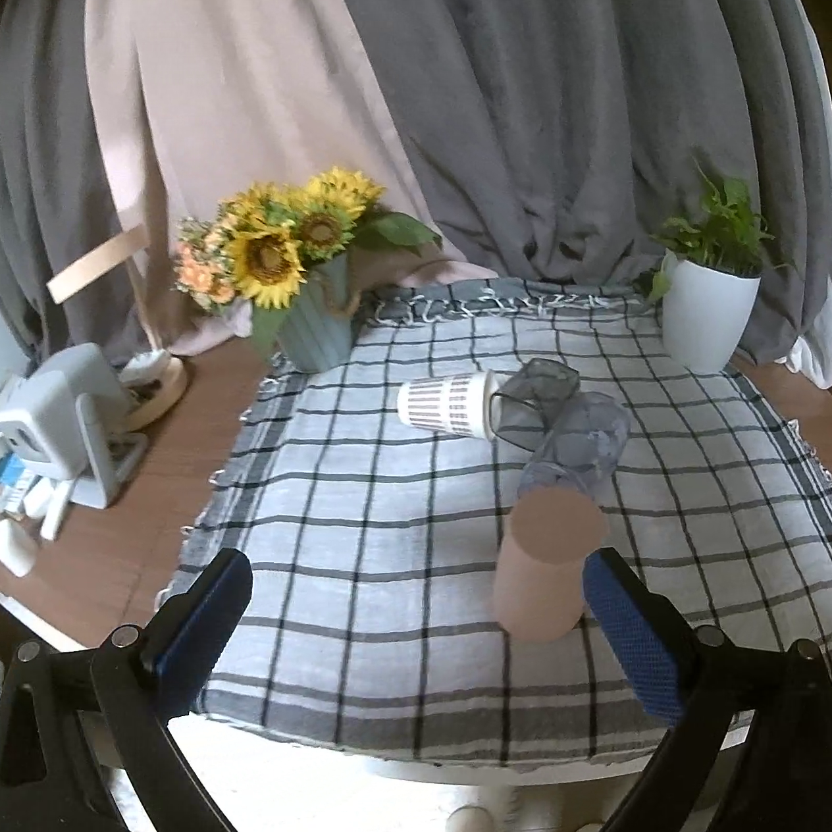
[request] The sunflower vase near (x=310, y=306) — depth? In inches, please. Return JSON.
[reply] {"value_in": 19.0}
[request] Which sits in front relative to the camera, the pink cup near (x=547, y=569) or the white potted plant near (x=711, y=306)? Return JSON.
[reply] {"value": "pink cup"}
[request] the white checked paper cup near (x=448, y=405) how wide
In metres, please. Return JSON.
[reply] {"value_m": 0.058}
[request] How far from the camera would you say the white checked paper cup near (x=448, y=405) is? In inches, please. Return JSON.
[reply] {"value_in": 15.5}
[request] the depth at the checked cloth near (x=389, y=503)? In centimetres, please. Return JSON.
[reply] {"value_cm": 37.6}
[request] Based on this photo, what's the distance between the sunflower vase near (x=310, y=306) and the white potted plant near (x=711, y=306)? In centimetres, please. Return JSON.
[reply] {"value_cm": 50.9}
